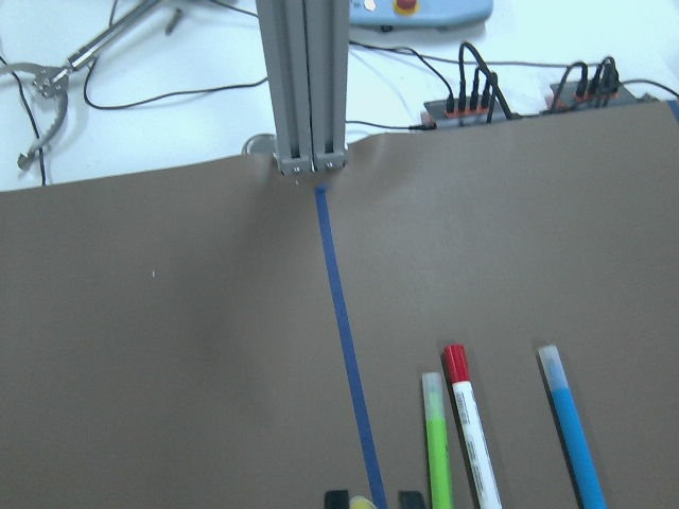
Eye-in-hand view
Pixel (132,355) vs pixel (193,37), which is nearer the lens? pixel (132,355)
Tell me the distance from the viewpoint to pixel (470,387). around 0.40 m
checking depth order, pixel (127,269) or pixel (67,486) nearer the camera? pixel (67,486)
Between pixel (127,269) and pixel (67,486), how far is it? around 0.18 m
So how far away from us is pixel (384,335) in this picture? around 0.43 m
Tell me the distance from the viewpoint to pixel (644,391). around 0.41 m
